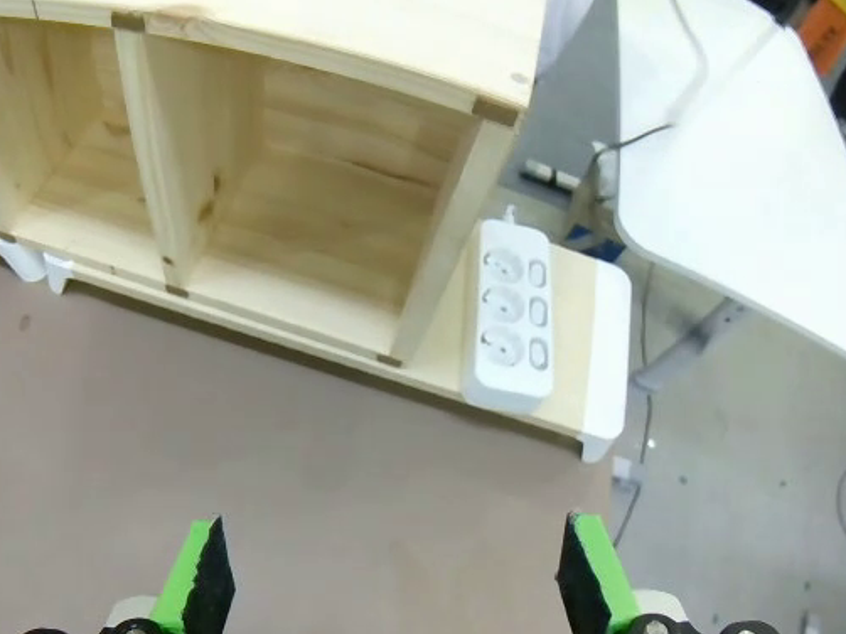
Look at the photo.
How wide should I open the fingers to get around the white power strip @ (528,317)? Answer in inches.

Just about 2.8 in.

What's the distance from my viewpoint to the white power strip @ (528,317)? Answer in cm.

It's 51.5 cm away.

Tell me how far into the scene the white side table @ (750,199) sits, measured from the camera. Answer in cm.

It's about 83.0 cm away.

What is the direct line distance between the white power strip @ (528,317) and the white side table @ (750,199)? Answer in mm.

603 mm or so.

